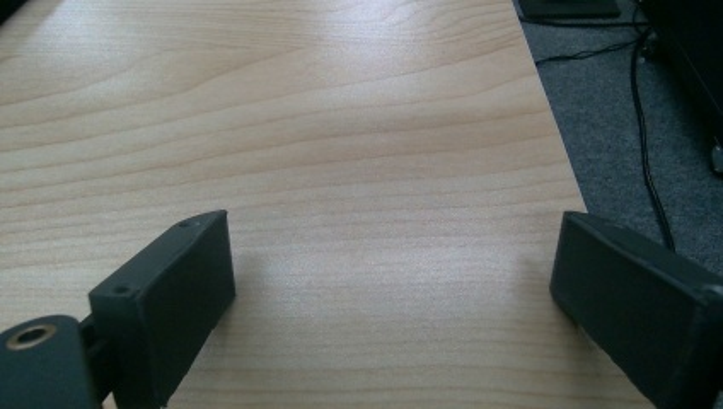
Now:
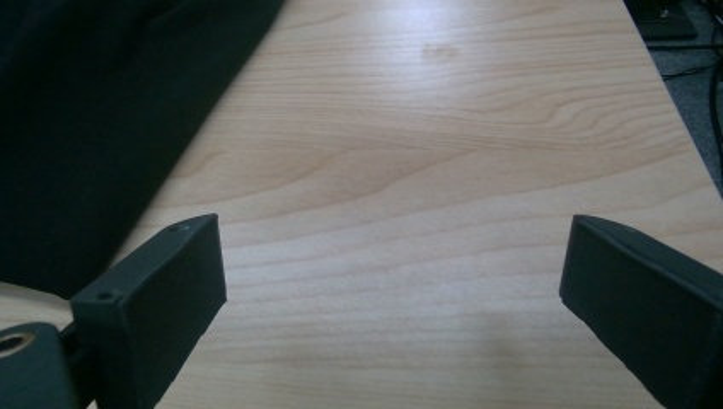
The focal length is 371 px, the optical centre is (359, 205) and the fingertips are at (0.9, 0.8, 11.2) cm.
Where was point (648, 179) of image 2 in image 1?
[476, 70]
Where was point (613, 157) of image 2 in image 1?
[444, 51]
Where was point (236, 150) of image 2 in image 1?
[33, 54]
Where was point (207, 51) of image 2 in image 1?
out of view
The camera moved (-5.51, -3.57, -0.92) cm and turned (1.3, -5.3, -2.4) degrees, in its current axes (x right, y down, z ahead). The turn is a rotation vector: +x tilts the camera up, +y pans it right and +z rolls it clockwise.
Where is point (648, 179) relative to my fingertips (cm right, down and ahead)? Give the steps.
In image 1: (476, 70)
Lens distortion: small
Without the rotation = (476, 70) rotated by (-1.3, 5.3, 2.4) degrees = (519, 81)
Disparity in x = 519 - 648 = -129 px
Pixels from centre = 519 - 359 = 160 px
Depth = (focal length · move right - pixels from centre · move ahead) / disparity = (371 · (-5.51) - 160 · (-0.92)) / (-129) = (-2044.21 - (-147.2)) / (-129) = -1897.01 / (-129) = 14.7 cm
Right of the camera ≈ 11.6 cm
Down from the camera ≈ -1.0 cm
From the fingertips = (right, down, depth) - fingertips = (11.6, -1.0, 14.7) - (0.9, 0.8, 11.2) = (10.7, -1.8, 3.5) cm
If I closed now, would that point be between the fingertips? no
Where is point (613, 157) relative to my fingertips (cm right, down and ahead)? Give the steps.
In image 1: (444, 51)
Lens distortion: small
Without the rotation = (444, 51) rotated by (-1.3, 5.3, 2.4) degrees = (486, 61)
Disparity in x = 486 - 613 = -127 px
Pixels from centre = 486 - 359 = 127 px
Depth = (focal length · move right - pixels from centre · move ahead) / disparity = (371 · (-5.51) - 127 · (-0.92)) / (-127) = (-2044.21 - (-116.84)) / (-127) = -1927.37 / (-127) = 15.2 cm
Right of the camera = (x - centre x) · depth / focal length = (613 - 359) · 15.2 / 371 = 10.4 cm
Down from the camera = (y - centre y) · depth / focal length = (157 - 205) · 15.2 / 371 = -2.0 cm
From the fingertips = (right, down, depth) - fingertips = (10.4, -2.0, 15.2) - (0.9, 0.8, 11.2) = (9.5, -2.8, 4.0) cm
If I closed now, would that point be between the fingertips? no
